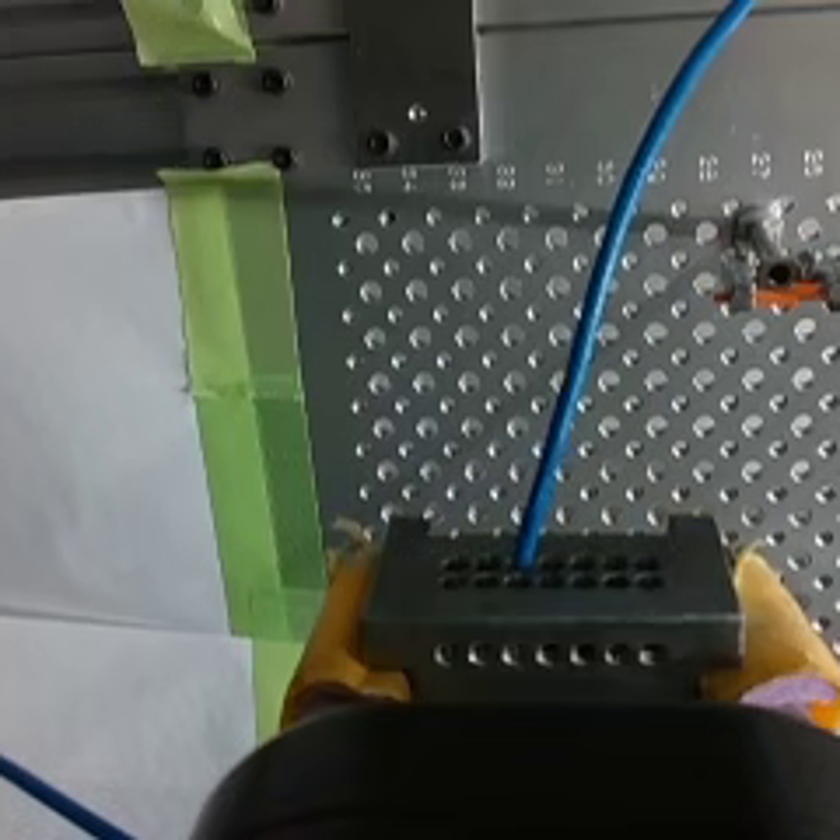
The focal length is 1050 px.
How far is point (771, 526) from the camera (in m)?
0.453
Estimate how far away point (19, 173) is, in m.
0.457
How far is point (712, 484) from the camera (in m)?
0.451
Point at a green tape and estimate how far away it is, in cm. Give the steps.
Pixel: (225, 211)
Opposite edges: (220, 172), (285, 640)
Apparent size = √((285 - 220)² + (640 - 172)²) = 472 px
Actual size ≈ 21.5 cm
Distance = focal length × actual size / apparent size = 1050 × 21.5 / 472 = 47.8 cm
